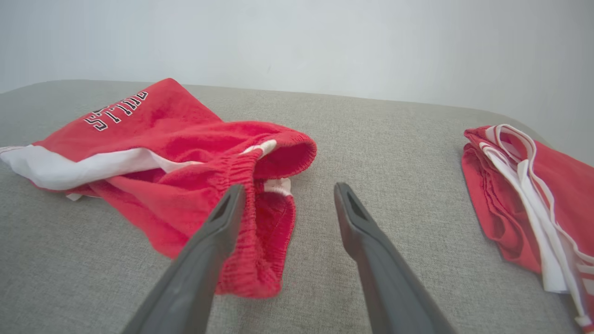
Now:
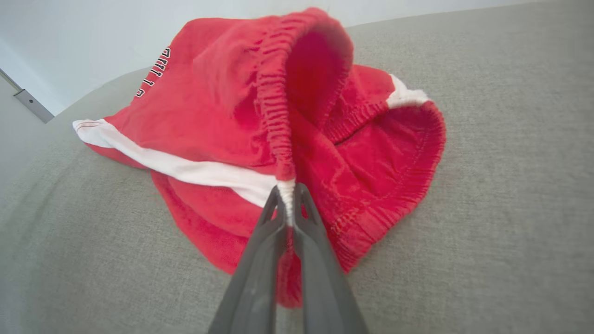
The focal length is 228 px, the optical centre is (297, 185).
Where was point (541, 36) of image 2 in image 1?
[396, 142]
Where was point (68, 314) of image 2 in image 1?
out of view
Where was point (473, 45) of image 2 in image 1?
[348, 140]
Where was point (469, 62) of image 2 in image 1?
[338, 155]
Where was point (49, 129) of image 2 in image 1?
out of view
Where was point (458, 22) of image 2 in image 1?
[350, 115]
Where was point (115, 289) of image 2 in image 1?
out of view
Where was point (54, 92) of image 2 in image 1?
out of view
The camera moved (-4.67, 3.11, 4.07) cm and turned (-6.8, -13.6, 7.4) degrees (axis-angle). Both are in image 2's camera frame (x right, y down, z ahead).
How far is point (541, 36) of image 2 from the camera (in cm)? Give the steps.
Same point in image 1: (396, 142)
Lens distortion: too large to triangulate
Estimated depth ≈ 18.0 cm
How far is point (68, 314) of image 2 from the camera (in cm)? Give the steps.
Same point in image 1: out of view, so can't triangulate
Estimated depth ≈ 13.6 cm
